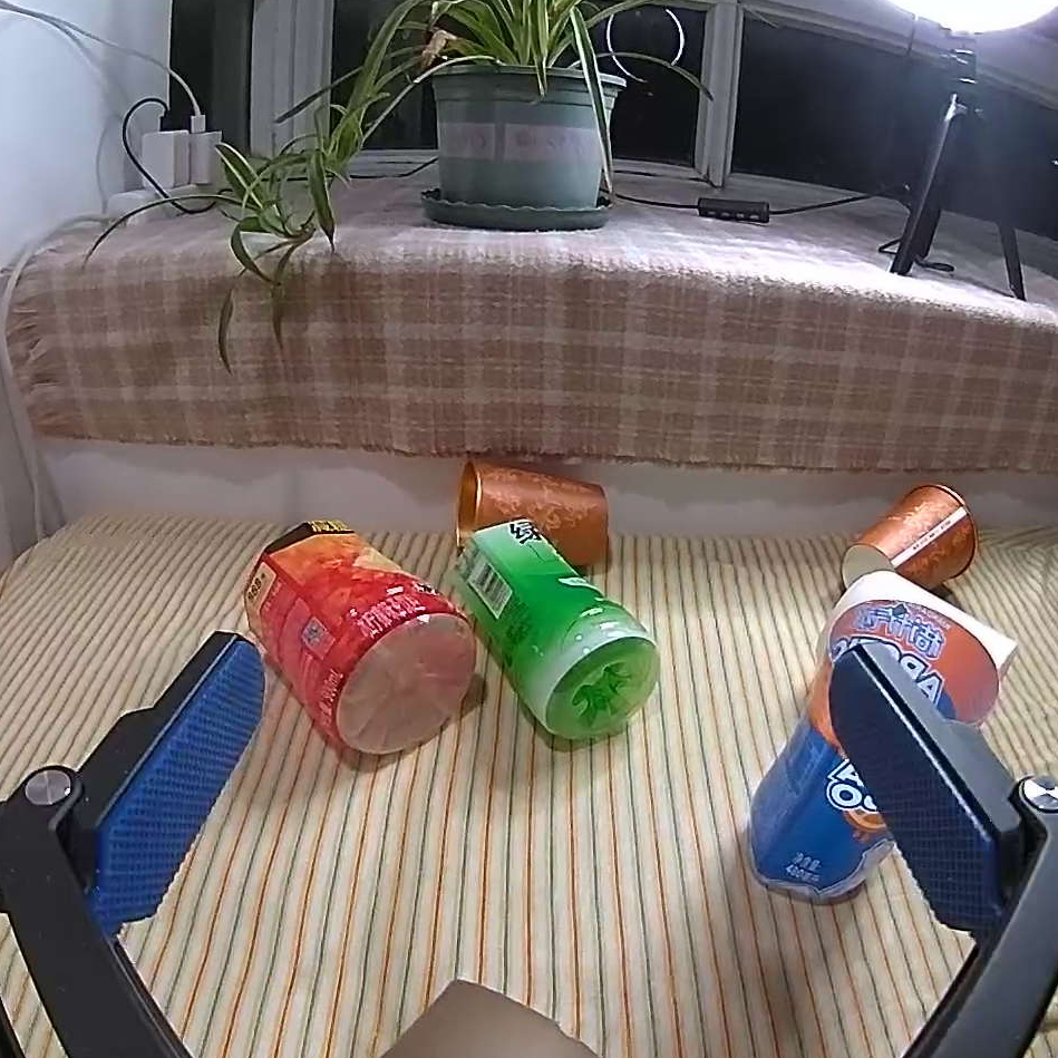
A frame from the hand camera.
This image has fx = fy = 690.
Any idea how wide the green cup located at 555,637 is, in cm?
5.9 centimetres
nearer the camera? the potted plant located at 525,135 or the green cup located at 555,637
The green cup
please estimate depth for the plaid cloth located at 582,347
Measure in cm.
39.4 centimetres
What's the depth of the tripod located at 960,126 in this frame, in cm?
39.9 centimetres
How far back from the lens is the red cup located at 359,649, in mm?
263 millimetres
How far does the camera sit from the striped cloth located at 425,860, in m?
0.246 metres
